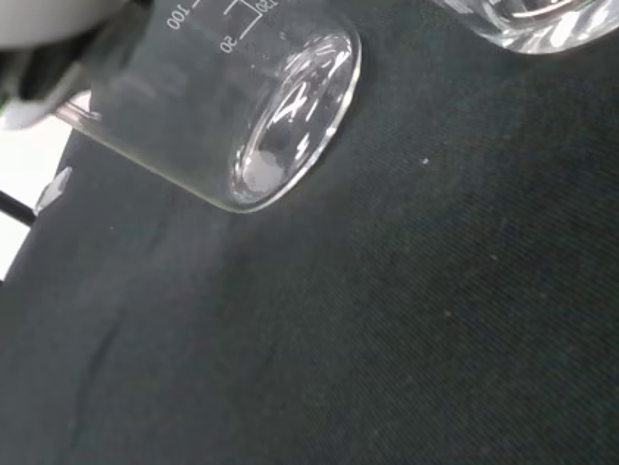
Compare the point at 581,303 with the point at 477,102: which one is closer to the camera? Answer: point at 581,303
Please report the distance between the lens and the point at 77,218. (in inches) Answer: 16.6
Now determine: the point at 416,312 or the point at 557,461, which is farther from the camera? Answer: point at 416,312
Kindly provide the distance between the point at 62,451 and the point at 77,218. (in inches) Answer: 6.4
